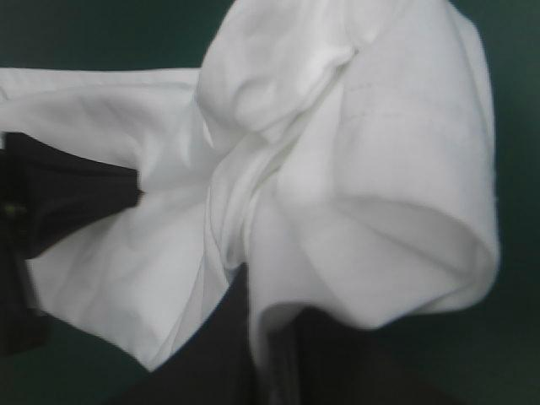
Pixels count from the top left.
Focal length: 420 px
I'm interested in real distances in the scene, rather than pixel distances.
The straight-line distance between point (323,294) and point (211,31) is 19 cm.
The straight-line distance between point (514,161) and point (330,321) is 11 cm.
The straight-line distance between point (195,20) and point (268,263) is 19 cm.
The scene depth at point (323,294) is 10 cm.
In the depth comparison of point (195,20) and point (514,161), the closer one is point (514,161).
